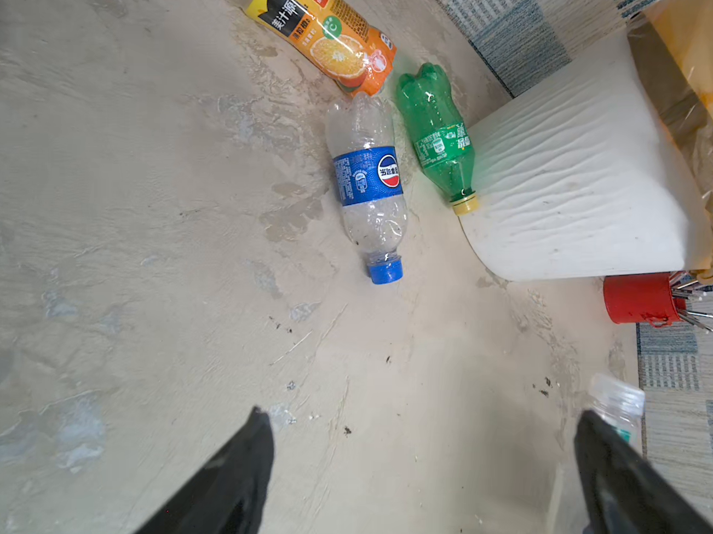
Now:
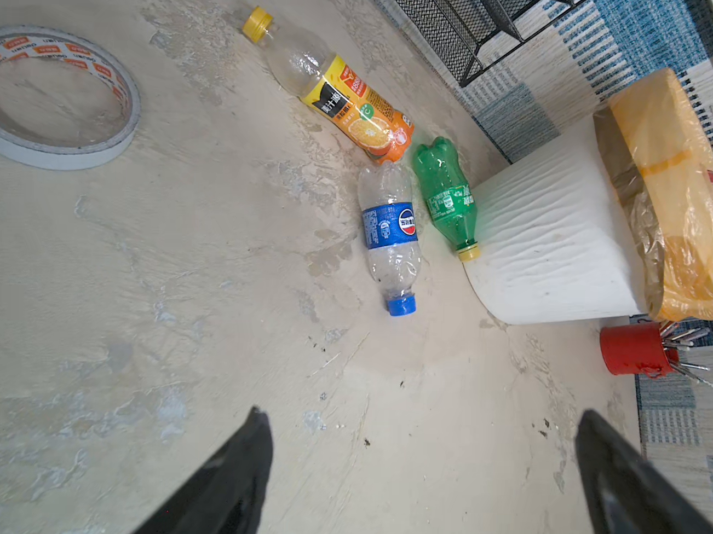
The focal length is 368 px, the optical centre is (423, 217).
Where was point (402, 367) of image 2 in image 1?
[388, 340]
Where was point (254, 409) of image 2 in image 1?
[200, 412]
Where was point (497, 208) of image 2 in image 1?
[499, 150]
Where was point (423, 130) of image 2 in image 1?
[409, 56]
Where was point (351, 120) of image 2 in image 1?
[312, 40]
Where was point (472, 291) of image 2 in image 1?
[469, 247]
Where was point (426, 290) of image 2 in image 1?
[416, 249]
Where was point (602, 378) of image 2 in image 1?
[604, 328]
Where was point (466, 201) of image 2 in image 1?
[461, 143]
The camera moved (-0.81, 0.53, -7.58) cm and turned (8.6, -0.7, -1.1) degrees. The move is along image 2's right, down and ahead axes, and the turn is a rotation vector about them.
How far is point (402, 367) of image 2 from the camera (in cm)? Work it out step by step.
Same point in image 1: (388, 340)
Lens distortion: small, but non-square pixels can throw off triangulation
Depth ≈ 40.7 cm
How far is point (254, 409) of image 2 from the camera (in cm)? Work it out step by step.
Same point in image 1: (200, 412)
Lens distortion: small, but non-square pixels can throw off triangulation
Depth ≈ 29.5 cm
